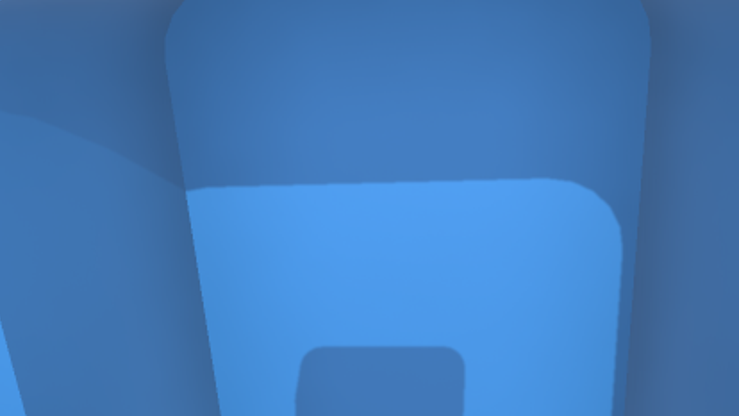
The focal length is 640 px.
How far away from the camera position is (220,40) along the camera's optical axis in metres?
0.162

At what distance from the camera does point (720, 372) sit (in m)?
0.119

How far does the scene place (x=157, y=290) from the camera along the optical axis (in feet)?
0.525

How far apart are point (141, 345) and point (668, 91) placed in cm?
13.4

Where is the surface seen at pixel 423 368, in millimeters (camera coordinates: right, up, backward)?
(16, -47, -189)

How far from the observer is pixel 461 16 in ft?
0.503

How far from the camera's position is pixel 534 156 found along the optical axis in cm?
16.3

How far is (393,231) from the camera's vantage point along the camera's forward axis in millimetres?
175

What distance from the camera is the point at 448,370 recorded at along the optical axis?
0.618ft

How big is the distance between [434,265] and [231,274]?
58 mm

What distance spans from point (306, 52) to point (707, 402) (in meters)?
0.120

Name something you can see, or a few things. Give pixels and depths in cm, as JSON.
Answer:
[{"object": "bin", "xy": [400, 202], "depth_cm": 17.2}]

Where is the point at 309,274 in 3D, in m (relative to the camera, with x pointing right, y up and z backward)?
(-0.017, -0.019, -0.182)

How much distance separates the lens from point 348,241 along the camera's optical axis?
0.177 m
